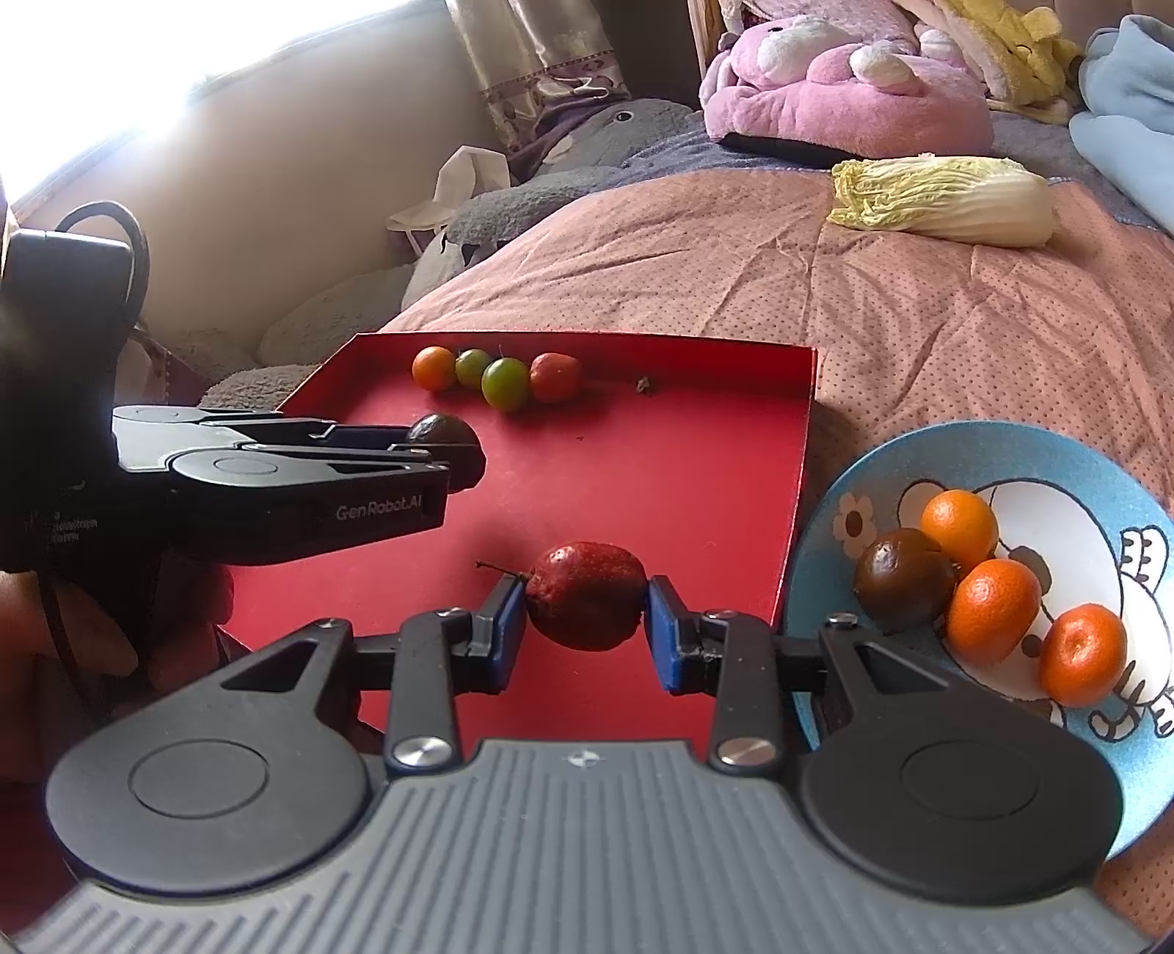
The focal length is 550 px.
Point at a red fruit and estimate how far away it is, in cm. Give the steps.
Pixel: (585, 595)
Edges: (579, 650), (592, 541)
Size in pixels = √((592 - 579)² + (650 - 541)²) = 110 px
Real size ≈ 2.7 cm
Depth = focal length × real size / size in pixels = 550 × 2.7 / 110 = 13.5 cm
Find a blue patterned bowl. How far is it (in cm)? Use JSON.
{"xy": [822, 558], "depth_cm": 19.8}
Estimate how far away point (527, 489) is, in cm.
28.0
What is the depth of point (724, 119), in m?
0.561
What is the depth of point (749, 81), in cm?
57.9
